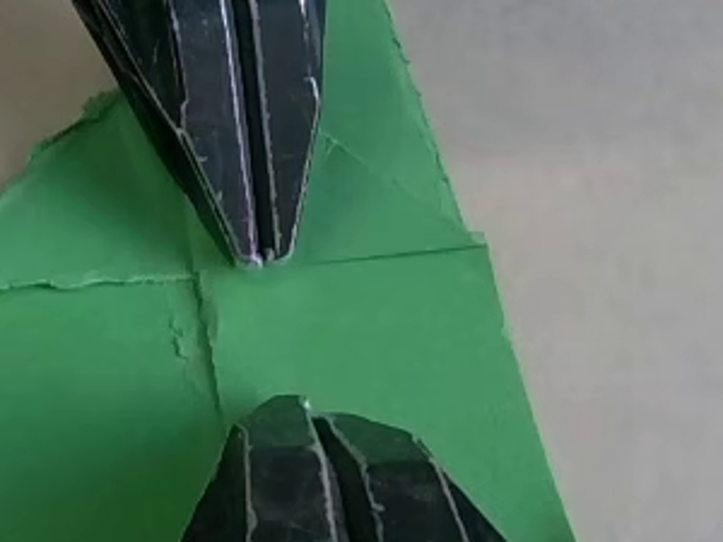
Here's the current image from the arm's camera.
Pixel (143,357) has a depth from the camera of 10.4 cm.
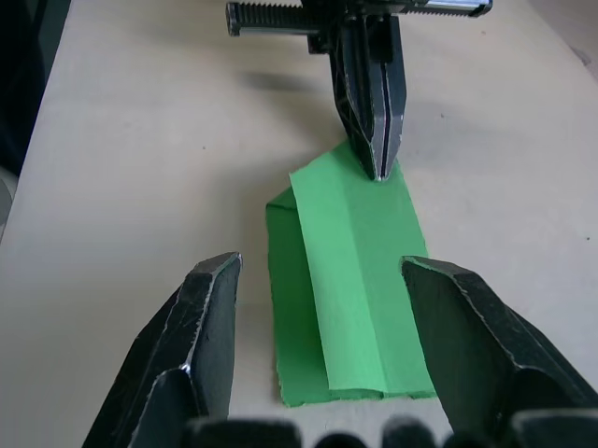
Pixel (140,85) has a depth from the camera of 18.0 cm.
